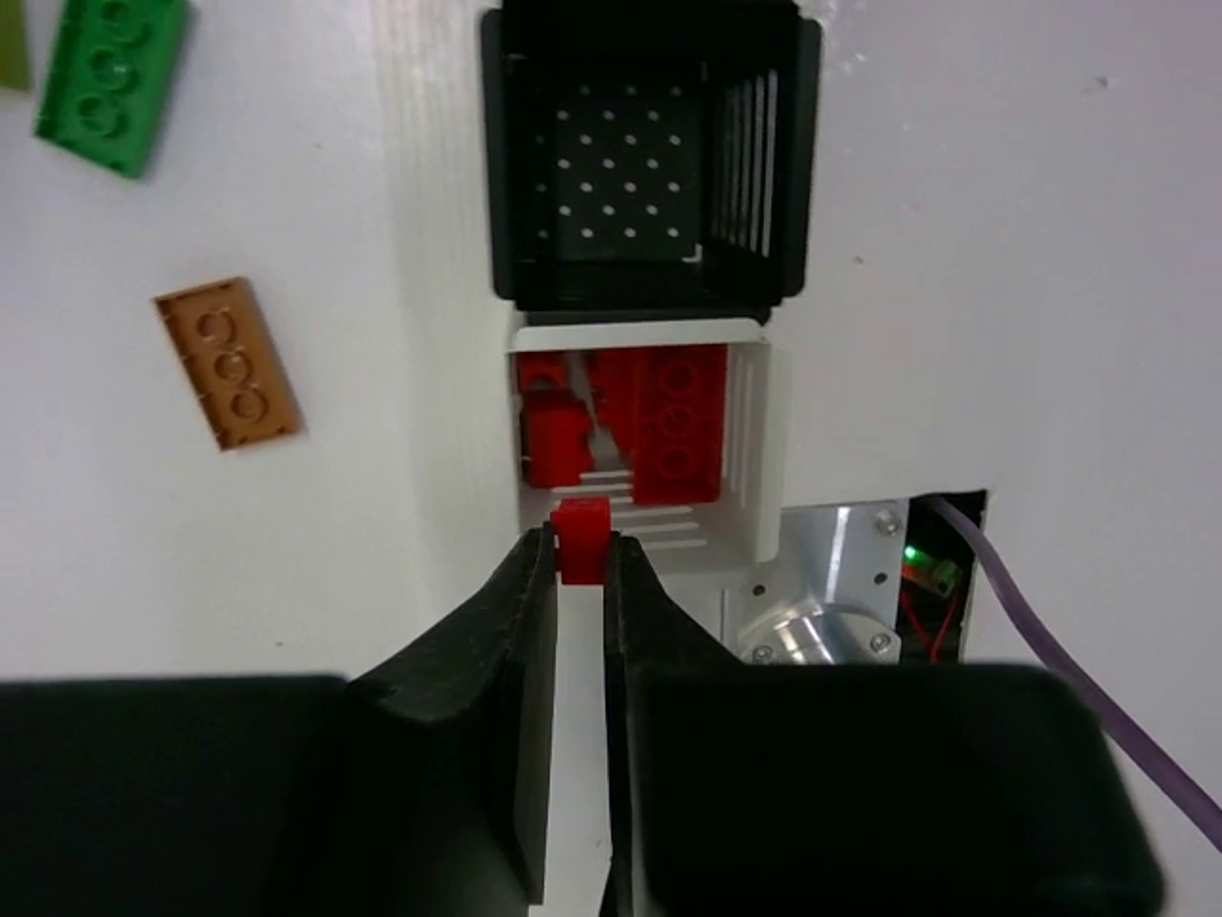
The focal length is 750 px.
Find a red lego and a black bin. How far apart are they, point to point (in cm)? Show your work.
Red lego: at (583, 516), depth: about 14.6 cm
Black bin: at (652, 125), depth: about 28.3 cm
Gap in the image plane: about 13.9 cm
Depth gap = 28.3 - 14.6 = 13.7 cm
Total distance = sqrt(gap in the image plane^2 + depth gap^2) = sqrt(13.9^2 + 13.7^2) = 19.5 cm
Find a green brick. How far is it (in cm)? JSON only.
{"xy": [117, 46], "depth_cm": 25.0}
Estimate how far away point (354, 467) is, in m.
0.319
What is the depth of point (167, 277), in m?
0.285
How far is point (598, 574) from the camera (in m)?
0.147
